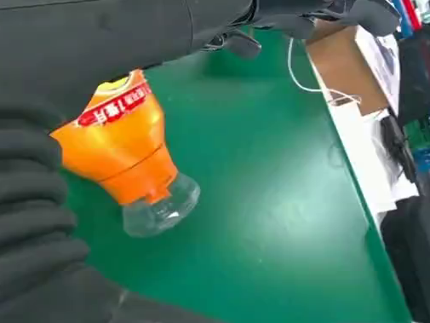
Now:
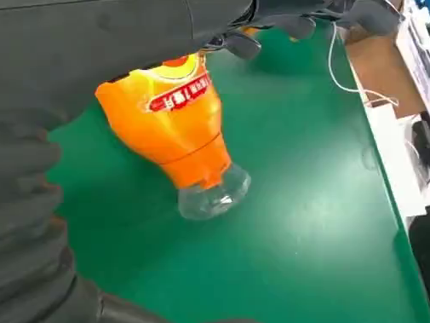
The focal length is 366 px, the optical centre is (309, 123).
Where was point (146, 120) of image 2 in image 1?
[76, 136]
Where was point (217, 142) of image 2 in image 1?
[160, 154]
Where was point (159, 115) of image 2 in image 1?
[91, 130]
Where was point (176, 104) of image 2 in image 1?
[109, 117]
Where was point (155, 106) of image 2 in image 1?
[85, 120]
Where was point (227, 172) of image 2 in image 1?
[173, 184]
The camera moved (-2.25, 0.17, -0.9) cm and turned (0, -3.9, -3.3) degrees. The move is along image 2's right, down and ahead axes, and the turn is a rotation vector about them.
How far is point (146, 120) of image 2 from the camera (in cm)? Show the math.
Same point in image 1: (76, 136)
Lens distortion: small
Without the rotation = (76, 136) rotated by (0, 3.9, 3.3) degrees = (109, 123)
Disparity in x = 109 − 146 = -37 px
Pixels from centre = 109 − 309 = -200 px
Depth = (focal length × move right − pixels from centre × move ahead) ÷ disparity = (366 × (-2.25) − (-200) × (-0.9)) ÷ (-37) = (-823.5 − 180) ÷ (-37) = -1003.5 ÷ (-37) = 27.1 cm
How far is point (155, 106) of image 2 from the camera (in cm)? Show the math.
Same point in image 1: (85, 120)
Lens distortion: small
Without the rotation = (85, 120) rotated by (0, 3.9, 3.3) degrees = (118, 108)
Disparity in x = 118 − 155 = -37 px
Pixels from centre = 118 − 309 = -191 px
Depth = (focal length × move right − pixels from centre × move ahead) ÷ disparity = (366 × (-2.25) − (-191) × (-0.9)) ÷ (-37) = (-823.5 − 171.9) ÷ (-37) = -995.4 ÷ (-37) = 26.9 cm
